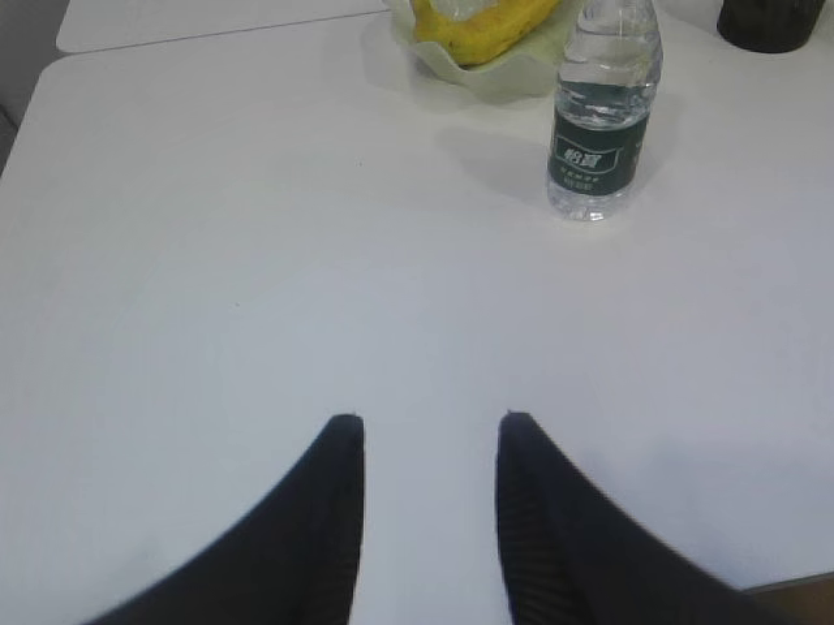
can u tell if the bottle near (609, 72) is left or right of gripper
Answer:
I'd say right.
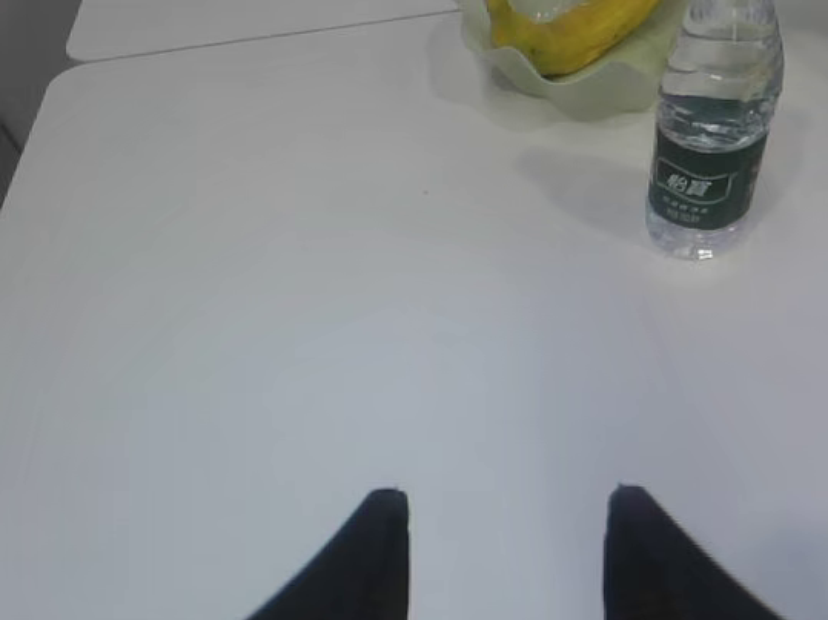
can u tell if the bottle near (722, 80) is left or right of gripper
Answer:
I'd say right.
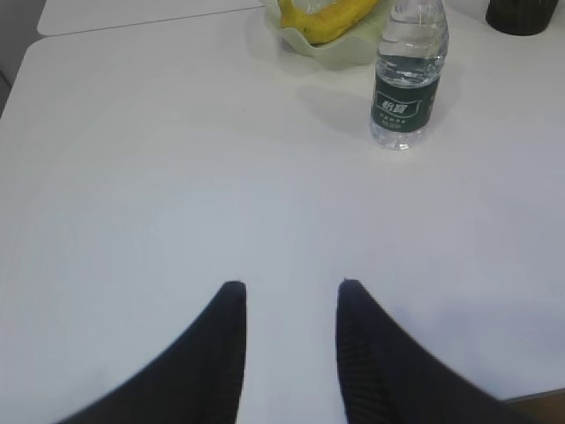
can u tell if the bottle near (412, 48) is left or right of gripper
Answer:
I'd say right.
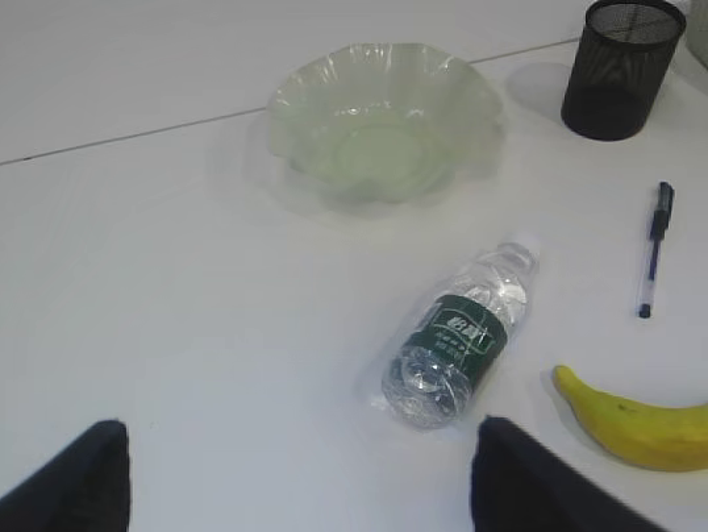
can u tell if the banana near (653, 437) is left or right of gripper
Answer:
I'd say right.
